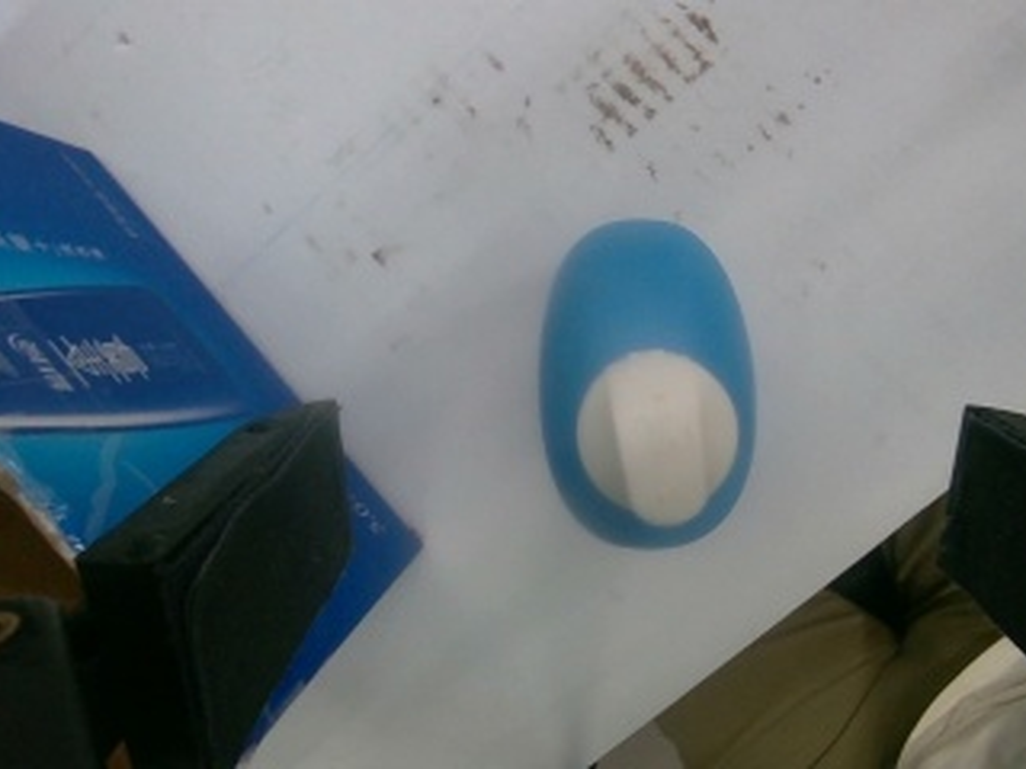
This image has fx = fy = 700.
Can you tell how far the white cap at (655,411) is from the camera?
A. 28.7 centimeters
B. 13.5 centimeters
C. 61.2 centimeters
B
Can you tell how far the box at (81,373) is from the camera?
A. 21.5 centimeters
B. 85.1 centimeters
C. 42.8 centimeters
A
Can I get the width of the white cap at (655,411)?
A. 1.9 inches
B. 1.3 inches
B
